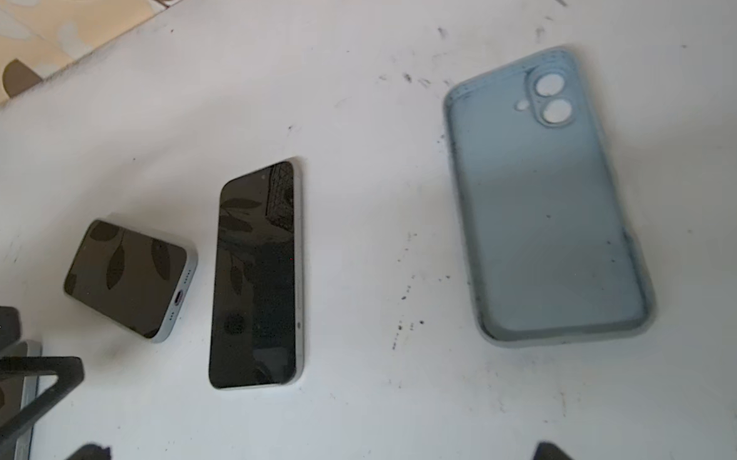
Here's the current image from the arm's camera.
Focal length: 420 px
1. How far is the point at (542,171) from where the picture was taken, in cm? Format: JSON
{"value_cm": 24.1}
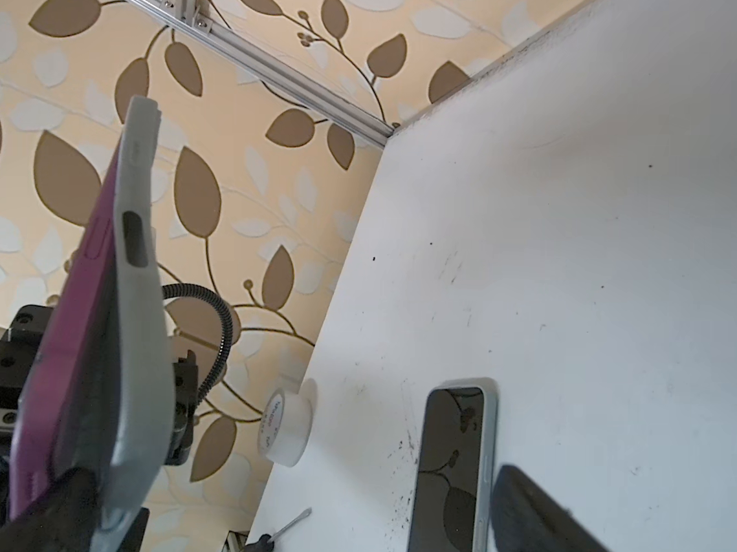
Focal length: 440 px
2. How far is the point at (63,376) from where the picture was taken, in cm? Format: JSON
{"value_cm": 7.5}
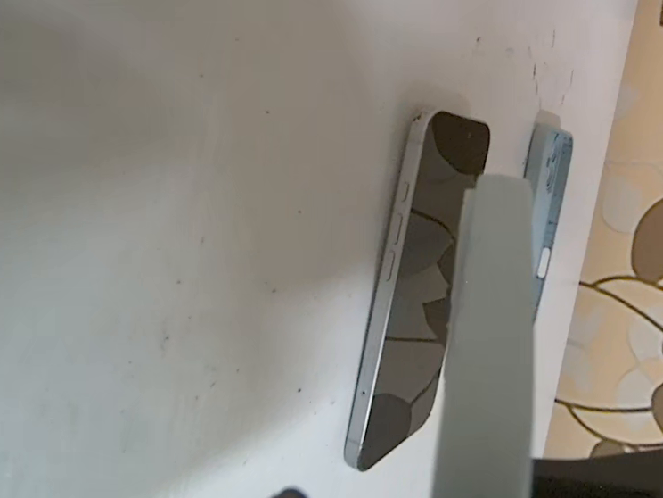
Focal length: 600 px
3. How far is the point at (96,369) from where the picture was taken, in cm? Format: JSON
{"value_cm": 15.2}
